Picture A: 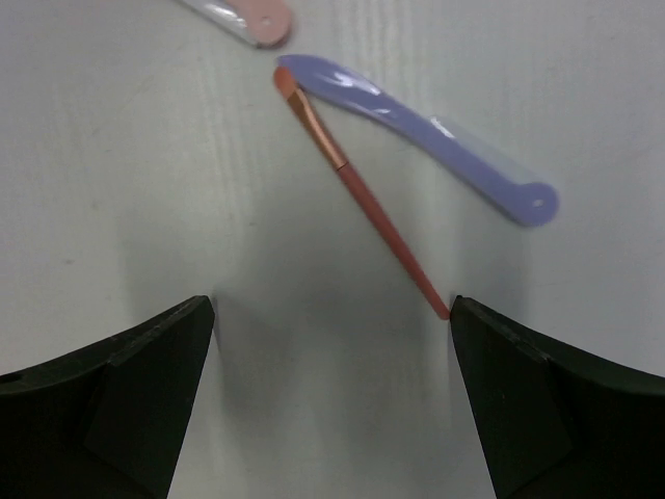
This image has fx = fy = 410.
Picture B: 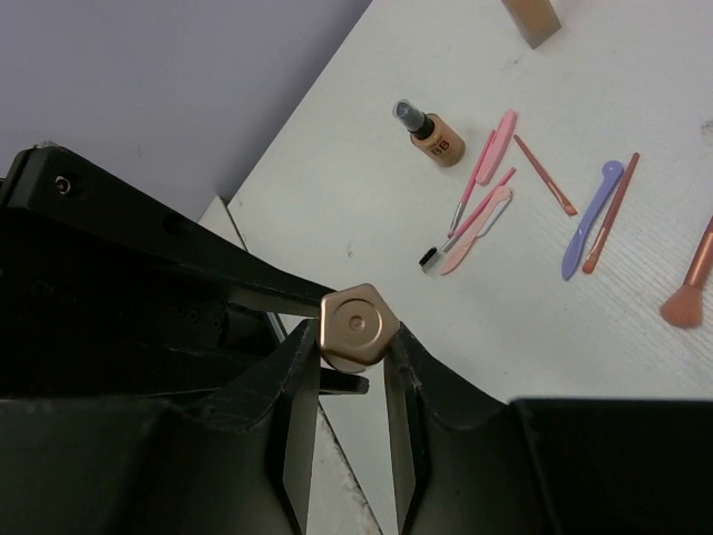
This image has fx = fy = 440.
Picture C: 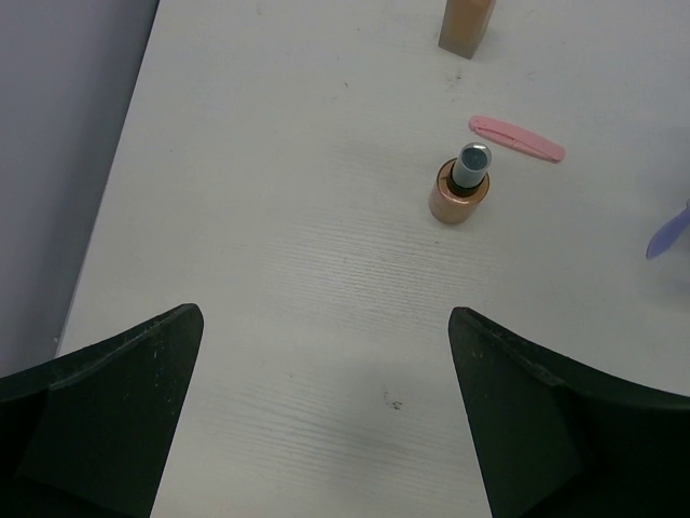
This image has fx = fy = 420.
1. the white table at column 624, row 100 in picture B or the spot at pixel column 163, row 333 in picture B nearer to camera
The spot at pixel column 163, row 333 in picture B.
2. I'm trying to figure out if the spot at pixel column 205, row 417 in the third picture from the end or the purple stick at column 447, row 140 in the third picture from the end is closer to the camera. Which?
The purple stick at column 447, row 140 in the third picture from the end.
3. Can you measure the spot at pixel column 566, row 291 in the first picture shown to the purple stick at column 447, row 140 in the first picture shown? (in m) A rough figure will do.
0.07 meters.
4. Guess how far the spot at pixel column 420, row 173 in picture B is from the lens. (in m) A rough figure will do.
0.49 meters.
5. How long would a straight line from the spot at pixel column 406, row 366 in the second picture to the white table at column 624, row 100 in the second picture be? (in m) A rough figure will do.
0.39 meters.
